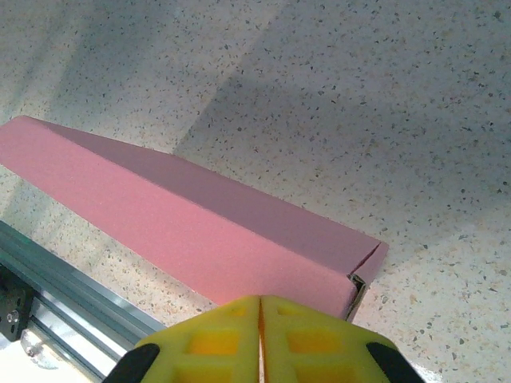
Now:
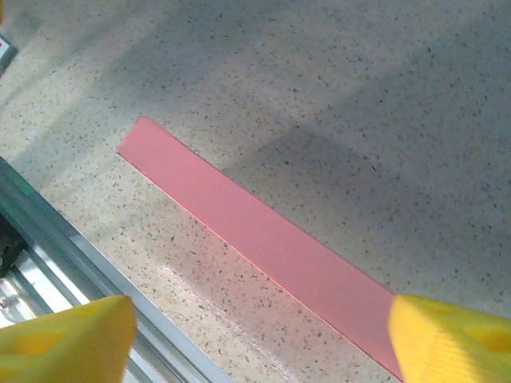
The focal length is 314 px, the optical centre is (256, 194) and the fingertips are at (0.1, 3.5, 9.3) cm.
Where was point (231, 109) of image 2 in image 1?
[171, 93]
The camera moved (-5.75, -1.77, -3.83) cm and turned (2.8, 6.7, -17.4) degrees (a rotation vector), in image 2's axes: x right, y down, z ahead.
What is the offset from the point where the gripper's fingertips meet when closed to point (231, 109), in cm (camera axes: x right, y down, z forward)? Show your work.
In image 1: (171, 93)
Lens distortion: small
Corrected for the turn = (171, 93) rotated by (-2.8, -6.7, 17.4) degrees = (165, 80)
Parallax in x = 165 − 231 = -66 px
Pixels from centre = 165 − 256 = -91 px
Depth = (focal length × move right − pixels from centre × move ahead) / parallax = (314 × (-5.75) − (-91) × (-3.83)) / (-66) = (-1805.5 − 348.53) / (-66) = -2154.03 / (-66) = 32.6 cm
Right of the camera = (x − centre x) × depth / focal length = (231 − 256) × 32.6 / 314 = -2.6 cm
Down from the camera = (y − centre y) × depth / focal length = (109 − 194) × 32.6 / 314 = -8.8 cm
Offset = (right, down, depth) − fingertips = (-2.6, -8.8, 32.6) − (0.1, 3.5, 9.3) = (-2.7, -12.3, 23.3) cm
Is that point where the fingertips would close? no
